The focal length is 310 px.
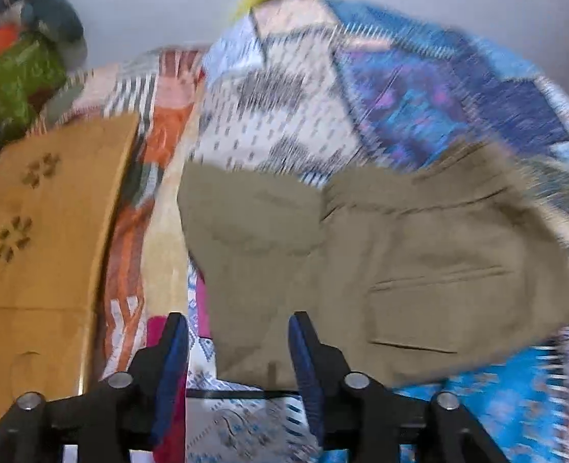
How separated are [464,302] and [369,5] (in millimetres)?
575

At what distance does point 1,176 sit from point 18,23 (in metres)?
0.86

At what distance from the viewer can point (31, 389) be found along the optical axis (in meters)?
0.21

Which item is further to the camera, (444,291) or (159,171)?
(159,171)

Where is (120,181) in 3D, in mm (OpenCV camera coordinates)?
(-213, -68, 369)

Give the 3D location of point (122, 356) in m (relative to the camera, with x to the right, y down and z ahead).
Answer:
(-0.161, 0.127, 0.268)

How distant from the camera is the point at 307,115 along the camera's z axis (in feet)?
1.23

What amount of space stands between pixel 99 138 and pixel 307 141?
1.075 feet

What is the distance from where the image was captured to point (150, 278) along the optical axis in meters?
0.26

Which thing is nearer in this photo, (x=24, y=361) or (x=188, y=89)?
(x=24, y=361)

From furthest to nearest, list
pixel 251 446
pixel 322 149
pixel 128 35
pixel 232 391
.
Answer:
1. pixel 128 35
2. pixel 322 149
3. pixel 232 391
4. pixel 251 446

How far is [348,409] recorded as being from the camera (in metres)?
0.07

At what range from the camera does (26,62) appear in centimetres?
72.9

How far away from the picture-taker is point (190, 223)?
23.3 centimetres

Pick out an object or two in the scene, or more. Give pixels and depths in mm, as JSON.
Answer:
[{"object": "wooden board", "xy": [28, 265], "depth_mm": 287}, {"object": "pants", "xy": [380, 265], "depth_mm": 218}]

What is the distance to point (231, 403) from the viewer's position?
0.652 ft

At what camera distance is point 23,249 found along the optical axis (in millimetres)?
299

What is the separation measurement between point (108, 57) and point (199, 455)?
1.46m
